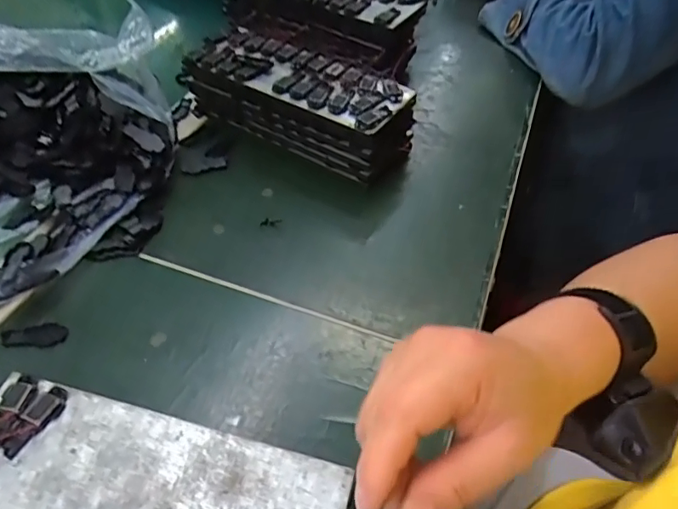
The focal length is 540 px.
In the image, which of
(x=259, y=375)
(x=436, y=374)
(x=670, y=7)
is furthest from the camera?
(x=670, y=7)

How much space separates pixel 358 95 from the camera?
45.8cm

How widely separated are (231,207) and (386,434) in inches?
11.13

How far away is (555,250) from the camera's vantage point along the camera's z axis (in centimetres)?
87.4

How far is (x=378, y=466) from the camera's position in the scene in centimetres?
20.5

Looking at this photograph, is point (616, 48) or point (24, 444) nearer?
point (24, 444)

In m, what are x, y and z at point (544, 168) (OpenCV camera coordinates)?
(0.285, -0.118, 0.740)

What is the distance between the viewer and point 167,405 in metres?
0.328

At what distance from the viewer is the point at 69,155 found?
0.466 meters

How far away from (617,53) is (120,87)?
1.620 feet

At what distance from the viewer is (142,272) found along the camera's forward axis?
0.397 meters

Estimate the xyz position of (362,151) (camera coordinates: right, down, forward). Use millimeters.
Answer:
(20, -84, 441)

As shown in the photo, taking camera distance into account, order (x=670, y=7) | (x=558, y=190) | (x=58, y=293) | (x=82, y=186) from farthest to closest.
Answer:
(x=558, y=190), (x=670, y=7), (x=82, y=186), (x=58, y=293)

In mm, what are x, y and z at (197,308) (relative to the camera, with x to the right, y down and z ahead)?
(-96, 37, 372)

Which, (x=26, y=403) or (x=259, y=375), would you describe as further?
(x=259, y=375)

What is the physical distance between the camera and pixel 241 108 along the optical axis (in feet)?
1.636

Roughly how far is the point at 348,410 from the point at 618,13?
18.93 inches

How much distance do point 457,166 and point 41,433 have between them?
0.410 metres

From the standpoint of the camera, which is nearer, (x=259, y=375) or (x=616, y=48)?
(x=259, y=375)

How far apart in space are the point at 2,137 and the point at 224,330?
30.3 centimetres

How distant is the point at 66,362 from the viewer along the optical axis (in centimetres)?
34.6

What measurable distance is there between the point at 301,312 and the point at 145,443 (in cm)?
13.1

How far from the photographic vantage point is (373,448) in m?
0.207
